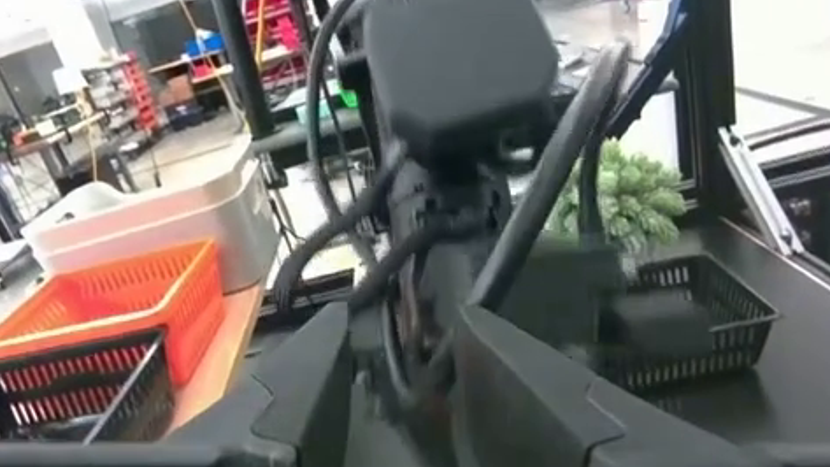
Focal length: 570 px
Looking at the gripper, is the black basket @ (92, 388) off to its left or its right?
Left.
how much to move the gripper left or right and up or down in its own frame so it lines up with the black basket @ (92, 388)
182mm left, then 171mm down.
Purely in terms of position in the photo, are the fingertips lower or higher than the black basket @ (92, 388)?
Higher.
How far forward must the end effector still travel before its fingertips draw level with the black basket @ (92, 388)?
216mm.
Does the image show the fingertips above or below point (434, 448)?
Above.
